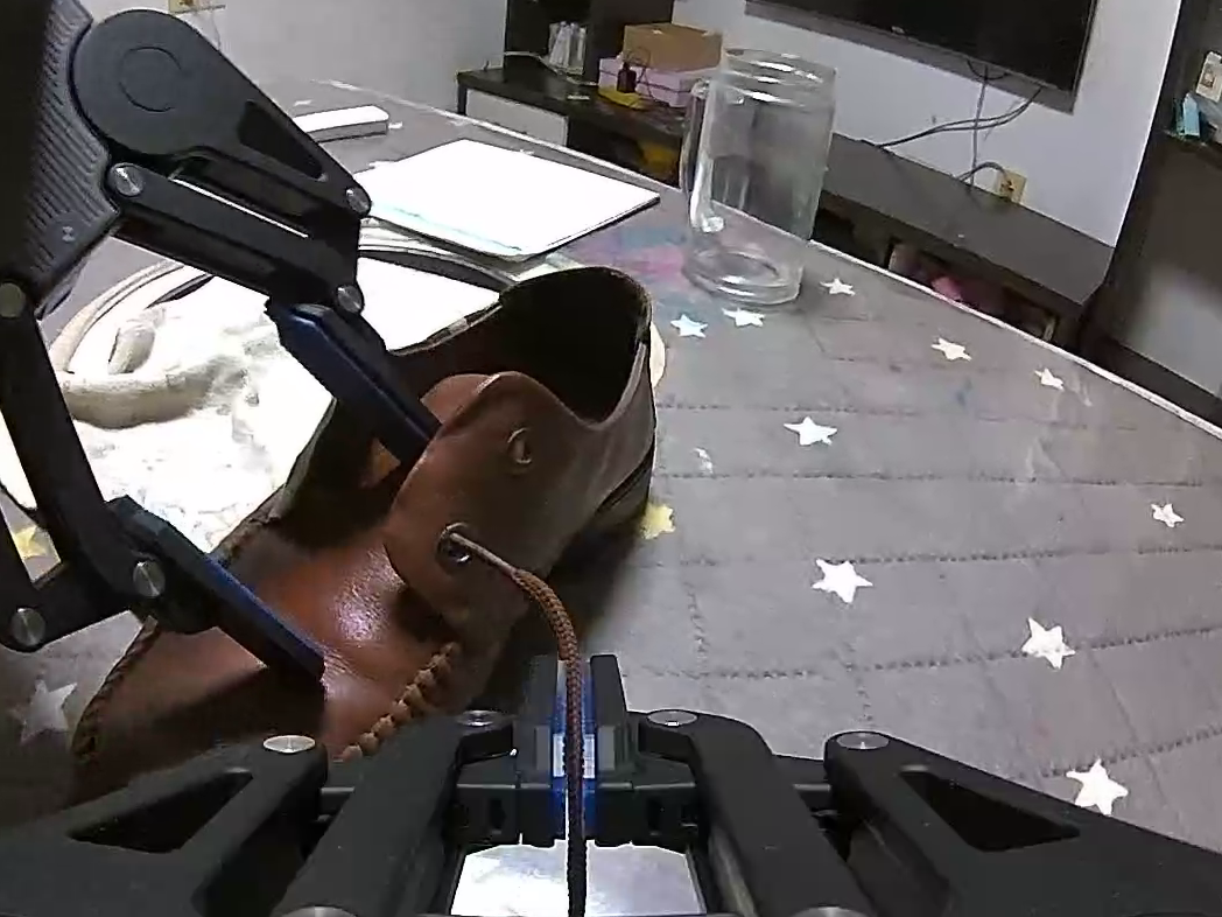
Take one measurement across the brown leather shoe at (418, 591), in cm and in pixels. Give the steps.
True span ~ 7.4 cm
Opposite edges: (292, 476), (494, 660)
Apparent span = sqrt((494 - 292)**2 + (660 - 476)**2) = 273 px
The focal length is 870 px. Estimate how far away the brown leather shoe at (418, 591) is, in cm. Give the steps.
Depth = focal length * true span / apparent span = 870 * 7.4 / 273 = 23.6 cm
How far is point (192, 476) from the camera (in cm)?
31.8
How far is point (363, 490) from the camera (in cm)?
23.2
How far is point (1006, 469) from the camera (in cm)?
38.3
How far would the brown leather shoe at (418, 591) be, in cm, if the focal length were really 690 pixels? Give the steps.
Depth = focal length * true span / apparent span = 690 * 7.4 / 273 = 18.7 cm
